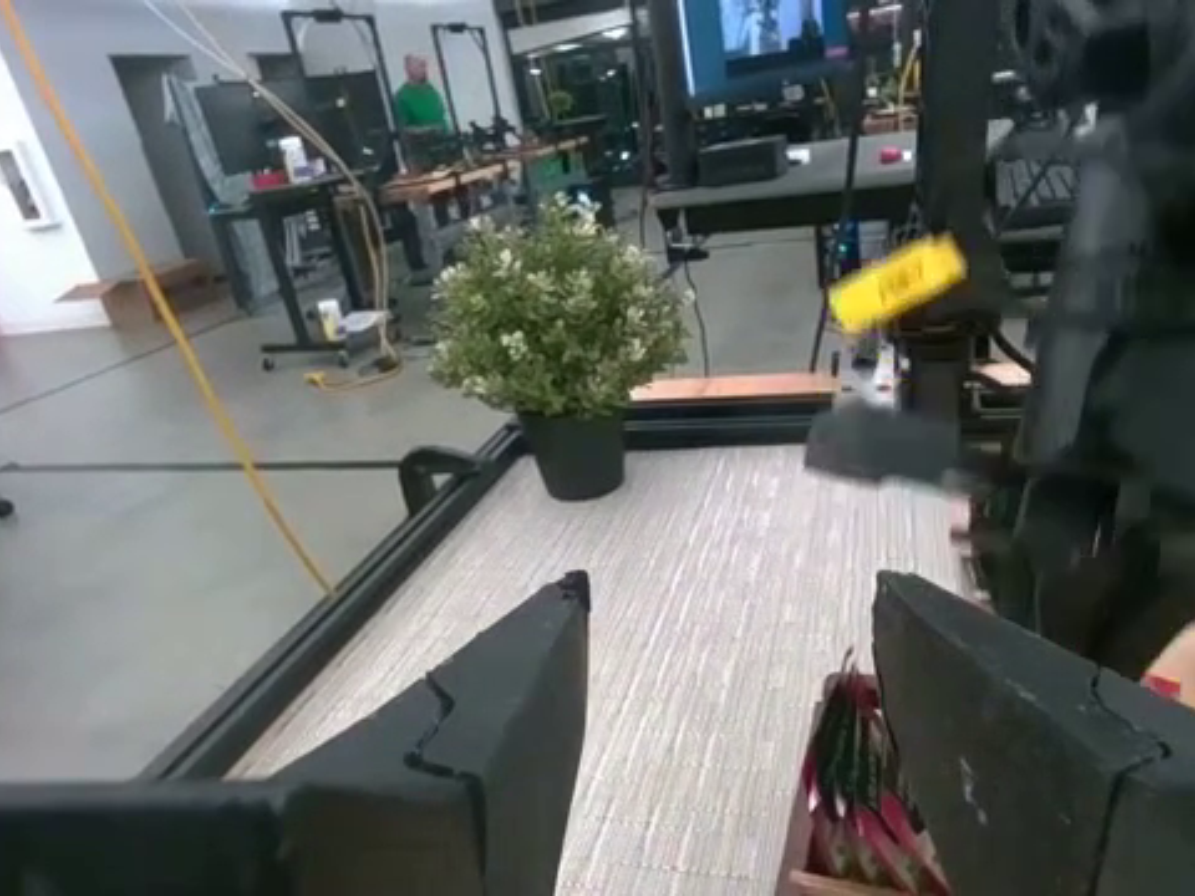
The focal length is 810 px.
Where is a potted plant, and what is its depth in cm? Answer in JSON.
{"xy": [561, 327], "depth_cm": 53.2}
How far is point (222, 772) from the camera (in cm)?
40.4
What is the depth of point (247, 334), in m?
5.181
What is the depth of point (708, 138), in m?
1.159
